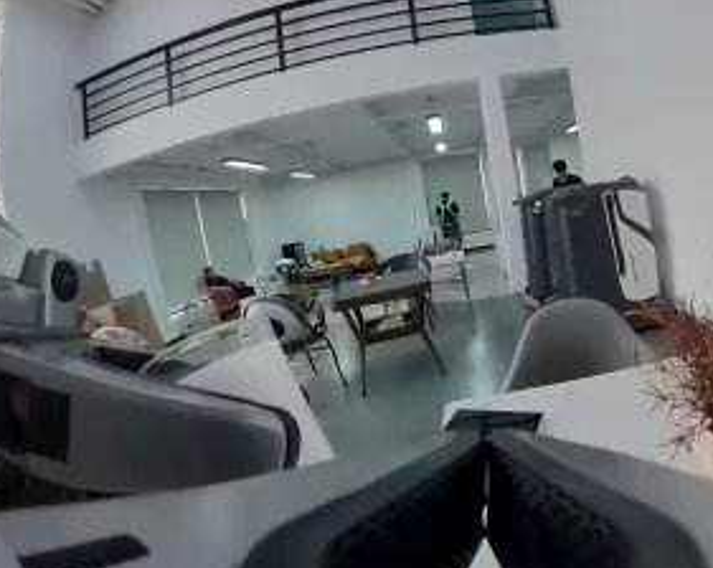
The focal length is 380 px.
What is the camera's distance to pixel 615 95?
2.265 metres

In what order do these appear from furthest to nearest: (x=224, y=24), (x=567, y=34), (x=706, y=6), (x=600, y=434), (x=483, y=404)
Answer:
(x=224, y=24) > (x=567, y=34) > (x=706, y=6) > (x=483, y=404) > (x=600, y=434)

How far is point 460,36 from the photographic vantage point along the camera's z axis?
3414mm

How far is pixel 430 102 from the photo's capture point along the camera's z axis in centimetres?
446.4

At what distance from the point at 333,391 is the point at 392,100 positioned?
328.9 centimetres

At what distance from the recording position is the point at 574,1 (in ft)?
8.329

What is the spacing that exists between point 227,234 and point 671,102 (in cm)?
709.7

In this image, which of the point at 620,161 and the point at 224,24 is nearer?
the point at 620,161

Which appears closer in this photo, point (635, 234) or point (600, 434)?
point (600, 434)

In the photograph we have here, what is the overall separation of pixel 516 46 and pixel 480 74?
49.2 cm

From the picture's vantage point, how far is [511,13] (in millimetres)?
3344

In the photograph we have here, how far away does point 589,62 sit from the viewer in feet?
8.413

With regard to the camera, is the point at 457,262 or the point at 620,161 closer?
the point at 620,161

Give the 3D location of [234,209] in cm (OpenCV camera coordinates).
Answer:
(-232.2, -136.4, 741.4)

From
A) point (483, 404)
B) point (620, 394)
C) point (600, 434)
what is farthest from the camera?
point (483, 404)

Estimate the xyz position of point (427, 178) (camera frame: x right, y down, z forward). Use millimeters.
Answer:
(1172, -1820, 6429)

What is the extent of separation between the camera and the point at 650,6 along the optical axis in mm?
1503

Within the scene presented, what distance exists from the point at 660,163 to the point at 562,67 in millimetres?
1982

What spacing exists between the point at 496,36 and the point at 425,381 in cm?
341.1

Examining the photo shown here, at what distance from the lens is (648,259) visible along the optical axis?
2.012 meters

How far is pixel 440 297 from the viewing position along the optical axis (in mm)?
4548

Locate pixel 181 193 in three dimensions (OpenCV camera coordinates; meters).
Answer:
(-3.035, -1.462, 6.621)

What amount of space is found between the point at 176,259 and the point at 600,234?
20.690ft
